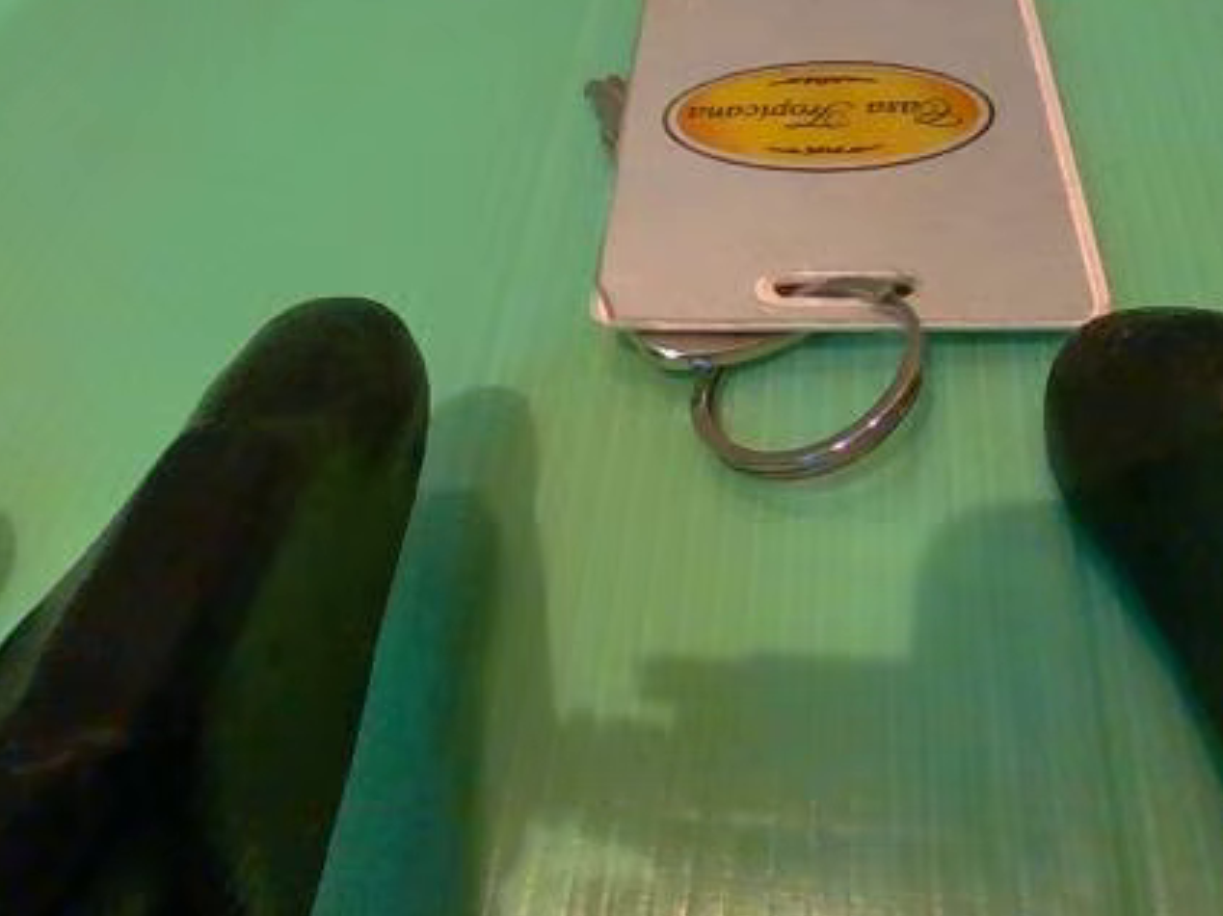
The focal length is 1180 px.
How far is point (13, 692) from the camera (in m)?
0.06
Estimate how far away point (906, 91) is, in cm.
13.9
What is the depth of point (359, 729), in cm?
9.8
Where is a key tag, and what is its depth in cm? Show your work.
Pixel: (834, 134)
Edge pixels: (605, 233), (1058, 116)
Apparent size = √((1058 - 605)² + (233 - 116)²) = 468 px
True size ≈ 5.3 cm
Depth = focal length × true size / apparent size = 1180 × 5.3 / 468 = 13.4 cm
